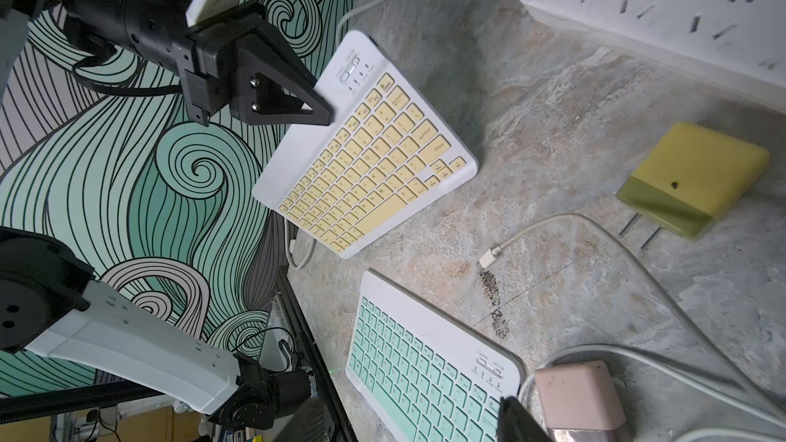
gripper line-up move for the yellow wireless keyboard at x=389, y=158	0.017 meters left, 0.033 meters up
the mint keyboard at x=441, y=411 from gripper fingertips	0.212 meters
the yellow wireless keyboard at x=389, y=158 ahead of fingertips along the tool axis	0.226 meters
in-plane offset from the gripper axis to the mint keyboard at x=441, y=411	0.034 meters right, 0.169 meters down
